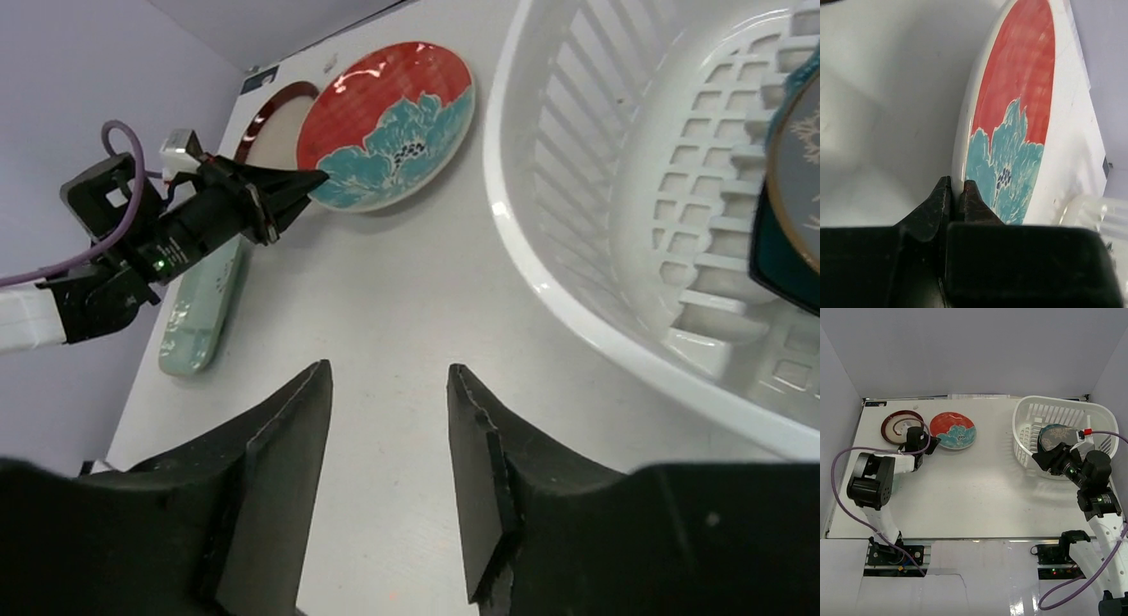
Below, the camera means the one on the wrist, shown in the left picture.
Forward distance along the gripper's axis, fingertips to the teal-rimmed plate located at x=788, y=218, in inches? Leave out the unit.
3.5

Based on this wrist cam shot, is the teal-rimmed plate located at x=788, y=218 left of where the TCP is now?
no

